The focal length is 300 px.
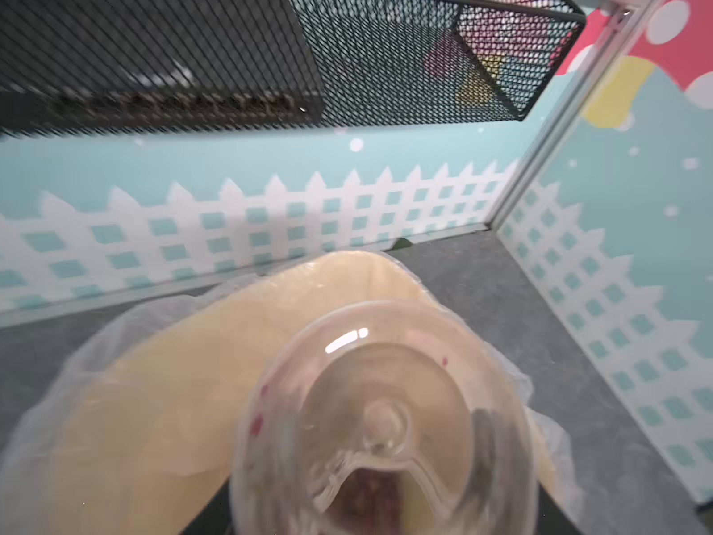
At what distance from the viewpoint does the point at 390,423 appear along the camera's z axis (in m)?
0.08

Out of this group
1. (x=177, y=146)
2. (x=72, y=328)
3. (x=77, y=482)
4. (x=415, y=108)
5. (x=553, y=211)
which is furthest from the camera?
(x=553, y=211)

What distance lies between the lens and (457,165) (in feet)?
1.84

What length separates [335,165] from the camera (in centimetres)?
46.6

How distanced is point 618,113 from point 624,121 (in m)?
0.02

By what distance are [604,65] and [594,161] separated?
0.14 metres

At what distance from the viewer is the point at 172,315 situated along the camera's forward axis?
17.8 centimetres

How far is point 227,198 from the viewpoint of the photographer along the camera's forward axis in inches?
17.38

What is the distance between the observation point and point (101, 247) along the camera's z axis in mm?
429

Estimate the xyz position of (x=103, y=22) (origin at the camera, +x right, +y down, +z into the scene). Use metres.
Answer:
(-0.121, -0.110, 0.152)

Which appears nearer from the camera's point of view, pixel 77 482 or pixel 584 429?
pixel 77 482

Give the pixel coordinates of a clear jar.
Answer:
[384,418]

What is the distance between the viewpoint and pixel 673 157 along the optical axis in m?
0.40

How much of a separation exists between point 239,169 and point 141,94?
260 millimetres

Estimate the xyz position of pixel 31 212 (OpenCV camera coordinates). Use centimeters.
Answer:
(-36.0, -5.8, 36.5)

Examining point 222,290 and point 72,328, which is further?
point 72,328

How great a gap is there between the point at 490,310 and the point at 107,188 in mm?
595

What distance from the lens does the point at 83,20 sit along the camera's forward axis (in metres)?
0.15
